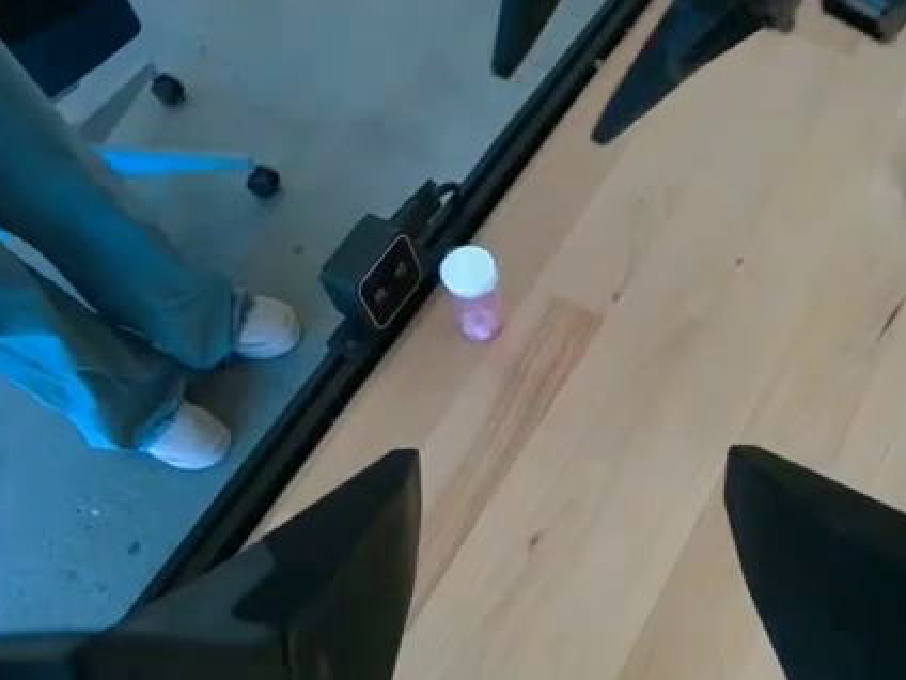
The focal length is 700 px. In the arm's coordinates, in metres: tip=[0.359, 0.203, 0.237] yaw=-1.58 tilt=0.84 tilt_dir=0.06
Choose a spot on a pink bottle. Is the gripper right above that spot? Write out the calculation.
Pink bottle: pixel (466, 268)
Where the gripper would land: (579, 640)
Gap right in the image ≈ -0.052 m
Gap up in the image ≈ 0.168 m
Image right, in the arm's axes = (cos(yaw), sin(yaw)) = (cos(-1.58), sin(-1.58)) = (-0.009, -1.000)
Image up, in the arm's axes = (-sin(yaw), cos(yaw)) = (1.000, -0.009)
Move = gap right × image right + gap up × image up = -0.052 × (-0.009, -1.000) + 0.168 × (1.000, -0.009) = (0.168, 0.050) m
Goal = tip + move = (0.359, 0.203) + (0.168, 0.050) = (0.527, 0.253) m
Length of the move = √(0.168² + 0.050²) = 0.175 m
Lined up (within 0.02 m)? 0.175 ≥ 0.02, so no
